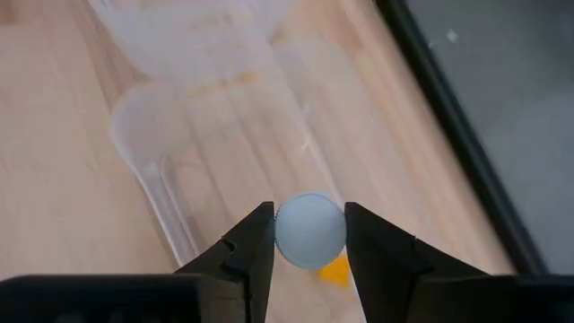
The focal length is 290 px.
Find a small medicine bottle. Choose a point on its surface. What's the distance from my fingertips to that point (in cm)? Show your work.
Where the fingertips would meet: pixel (312, 212), depth ≈ 10.9 cm
Small medicine bottle: pixel (310, 231), depth ≈ 10.7 cm
Ahead = object depth - fingertip depth = 10.7 - 10.9 = -0.2 cm
Right of the fingertips ≈ -0.1 cm
Down from the fingertips ≈ 0.6 cm
Distance = √(ahead² + right² + down²) = √((-0.2)² + (-0.1)² + 0.6²) = 0.6 cm
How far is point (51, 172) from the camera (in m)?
0.198
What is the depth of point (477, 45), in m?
0.330
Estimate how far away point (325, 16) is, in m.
0.287
